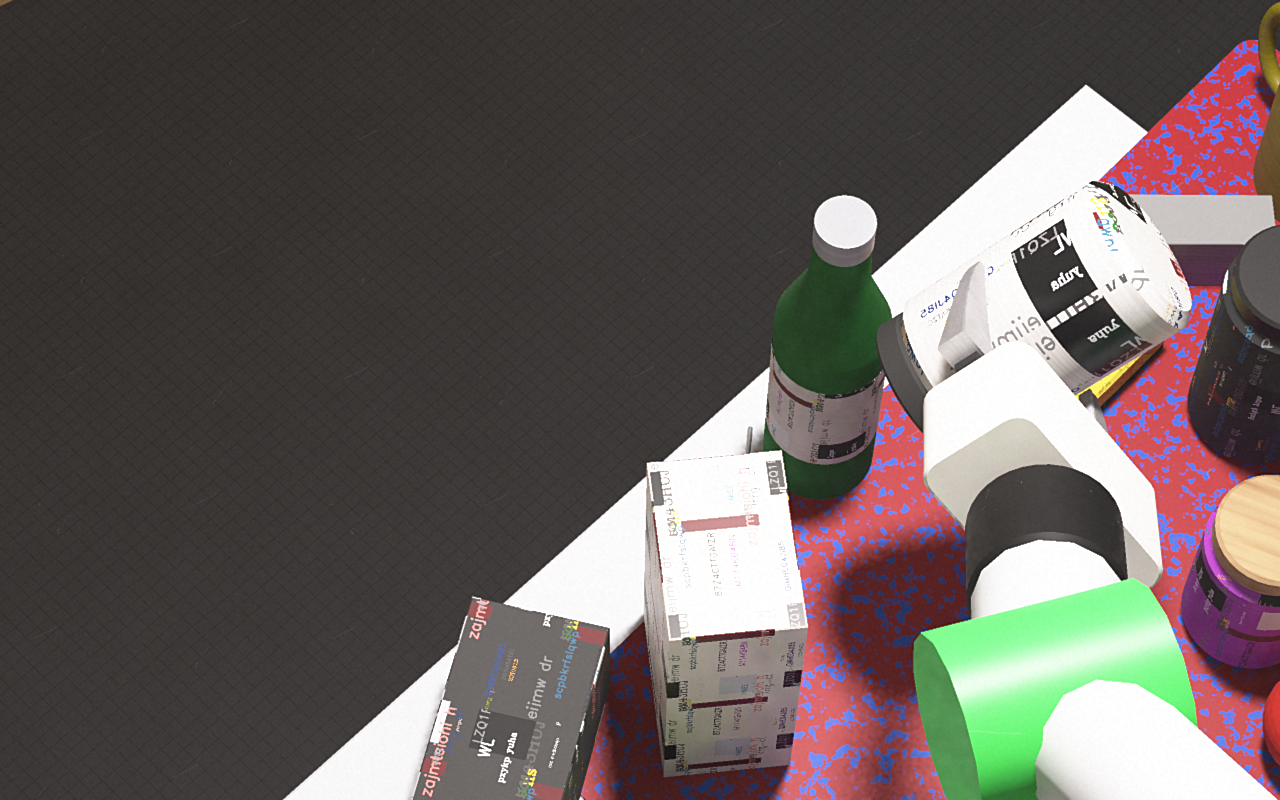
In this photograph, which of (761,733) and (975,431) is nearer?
(975,431)

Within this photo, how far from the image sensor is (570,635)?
1608 mm

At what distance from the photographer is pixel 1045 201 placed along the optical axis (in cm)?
182.7

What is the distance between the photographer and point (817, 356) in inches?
63.19

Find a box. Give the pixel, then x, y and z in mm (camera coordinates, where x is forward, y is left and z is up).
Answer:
[723,612], at (1512, -39, -100)

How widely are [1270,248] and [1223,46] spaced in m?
1.395

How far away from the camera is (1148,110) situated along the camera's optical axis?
2962mm

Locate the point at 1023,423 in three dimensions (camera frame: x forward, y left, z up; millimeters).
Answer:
(1346, -161, -10)

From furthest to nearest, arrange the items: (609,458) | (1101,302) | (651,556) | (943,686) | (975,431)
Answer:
(609,458) > (651,556) > (1101,302) > (975,431) > (943,686)

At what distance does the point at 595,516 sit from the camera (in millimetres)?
2751

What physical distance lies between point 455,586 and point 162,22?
2.136ft

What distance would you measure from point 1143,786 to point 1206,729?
49.7cm

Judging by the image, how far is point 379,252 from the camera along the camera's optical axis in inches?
113.35

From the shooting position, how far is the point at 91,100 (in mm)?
2956

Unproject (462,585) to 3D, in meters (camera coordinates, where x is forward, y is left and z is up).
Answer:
(2.718, 0.150, -0.157)

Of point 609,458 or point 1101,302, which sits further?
point 609,458

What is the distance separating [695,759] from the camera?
5.361 feet

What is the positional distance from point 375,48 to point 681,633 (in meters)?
1.567
